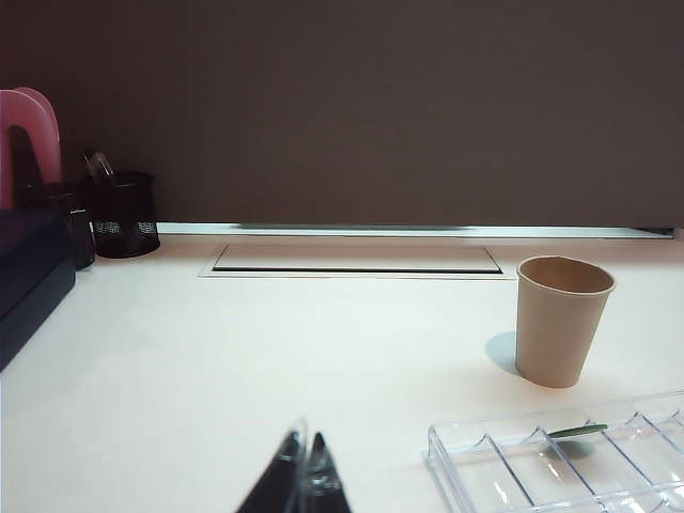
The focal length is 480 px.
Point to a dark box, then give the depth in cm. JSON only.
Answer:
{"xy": [28, 284], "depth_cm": 44.9}

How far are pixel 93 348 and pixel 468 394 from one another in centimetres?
33.3

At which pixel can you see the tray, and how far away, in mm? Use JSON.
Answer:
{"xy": [460, 453], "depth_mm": 328}

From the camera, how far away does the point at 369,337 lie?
468 millimetres

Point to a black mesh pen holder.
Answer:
(123, 214)

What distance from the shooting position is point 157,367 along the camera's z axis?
0.417 m

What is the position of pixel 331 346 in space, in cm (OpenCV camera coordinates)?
(-1.8, 8.3, 45.1)

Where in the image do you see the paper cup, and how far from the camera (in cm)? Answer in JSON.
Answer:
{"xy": [560, 322], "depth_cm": 37.0}

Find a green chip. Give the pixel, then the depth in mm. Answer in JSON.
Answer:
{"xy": [577, 431], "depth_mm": 318}

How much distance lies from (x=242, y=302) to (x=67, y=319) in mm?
171

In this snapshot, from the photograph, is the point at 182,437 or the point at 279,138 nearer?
the point at 182,437

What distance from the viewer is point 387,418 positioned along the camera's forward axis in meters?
0.361

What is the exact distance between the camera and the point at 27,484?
0.299m

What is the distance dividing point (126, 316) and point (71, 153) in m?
0.302

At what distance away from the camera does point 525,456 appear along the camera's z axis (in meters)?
0.326

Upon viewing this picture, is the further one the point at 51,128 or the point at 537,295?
the point at 51,128

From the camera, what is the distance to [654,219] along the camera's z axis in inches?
28.47

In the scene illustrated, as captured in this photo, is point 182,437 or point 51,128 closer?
point 182,437

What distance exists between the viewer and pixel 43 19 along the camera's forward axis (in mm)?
589

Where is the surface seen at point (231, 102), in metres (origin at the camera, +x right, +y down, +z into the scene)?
(-0.157, -0.205, 0.640)

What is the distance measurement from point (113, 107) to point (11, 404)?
0.413 m

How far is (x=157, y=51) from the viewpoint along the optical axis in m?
0.611
